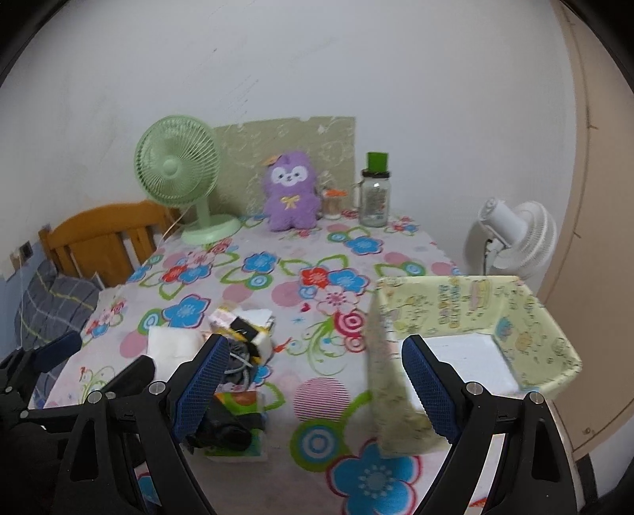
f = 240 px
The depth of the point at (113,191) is 61.9 cm.
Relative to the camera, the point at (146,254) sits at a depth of 73.0 cm.
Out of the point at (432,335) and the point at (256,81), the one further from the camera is the point at (256,81).
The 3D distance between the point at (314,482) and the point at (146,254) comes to 87.5 cm.
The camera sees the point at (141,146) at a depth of 38.3 cm.
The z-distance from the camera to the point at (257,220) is 67.0 cm.
